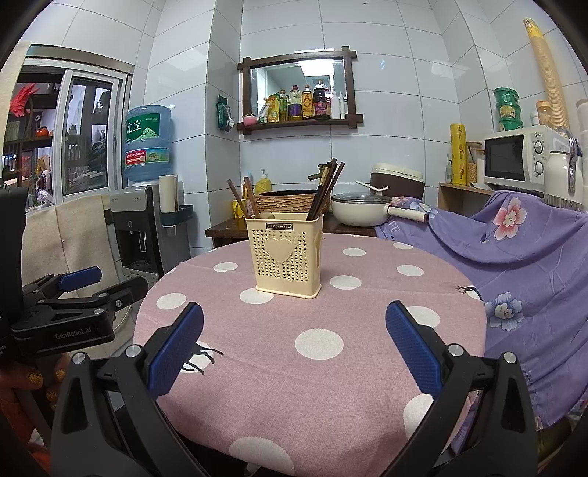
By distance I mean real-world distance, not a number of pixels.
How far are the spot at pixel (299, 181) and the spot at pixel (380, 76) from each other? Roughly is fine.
Approximately 90 cm
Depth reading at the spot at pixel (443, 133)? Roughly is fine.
Approximately 110 cm
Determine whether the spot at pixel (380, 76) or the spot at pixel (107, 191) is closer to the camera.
The spot at pixel (107, 191)
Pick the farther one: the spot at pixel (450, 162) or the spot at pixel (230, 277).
The spot at pixel (450, 162)
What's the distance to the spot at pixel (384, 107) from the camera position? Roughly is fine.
Approximately 115 cm
